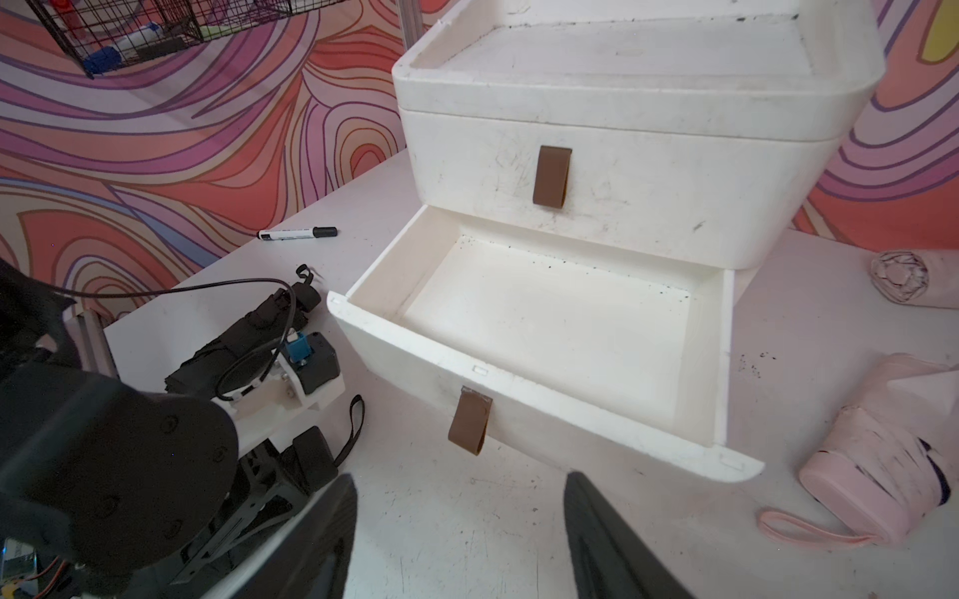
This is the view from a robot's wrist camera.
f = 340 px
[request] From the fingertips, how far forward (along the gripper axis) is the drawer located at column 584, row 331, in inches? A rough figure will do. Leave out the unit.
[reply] 7
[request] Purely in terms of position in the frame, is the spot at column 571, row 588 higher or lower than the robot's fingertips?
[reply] lower
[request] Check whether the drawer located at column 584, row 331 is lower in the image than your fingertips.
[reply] no
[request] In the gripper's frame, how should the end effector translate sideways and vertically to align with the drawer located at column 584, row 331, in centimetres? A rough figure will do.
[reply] right by 10, then down by 6
